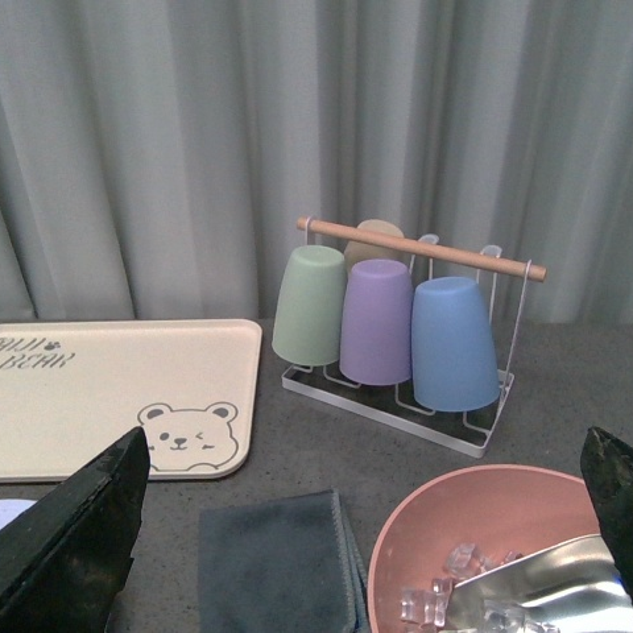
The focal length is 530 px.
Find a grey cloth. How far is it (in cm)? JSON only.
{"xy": [277, 566], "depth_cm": 39.7}
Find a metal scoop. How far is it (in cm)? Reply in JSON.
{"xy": [509, 570], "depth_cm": 32.5}
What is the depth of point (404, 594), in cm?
33.8
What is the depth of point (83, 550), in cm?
7.7
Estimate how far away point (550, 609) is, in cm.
31.0
